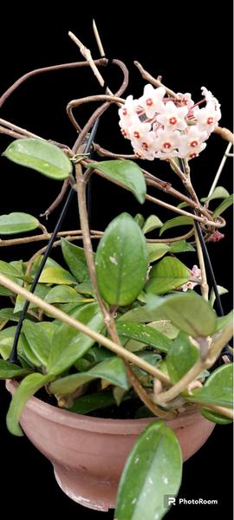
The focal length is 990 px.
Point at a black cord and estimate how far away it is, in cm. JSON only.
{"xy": [47, 254], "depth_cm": 76.6}
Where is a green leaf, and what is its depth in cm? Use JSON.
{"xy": [121, 261], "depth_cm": 67.6}
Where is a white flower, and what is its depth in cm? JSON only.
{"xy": [152, 100], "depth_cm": 74.3}
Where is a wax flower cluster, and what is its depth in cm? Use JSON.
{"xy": [168, 123], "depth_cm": 74.2}
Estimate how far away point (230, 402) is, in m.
0.670
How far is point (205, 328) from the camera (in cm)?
62.9
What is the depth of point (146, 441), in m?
0.678
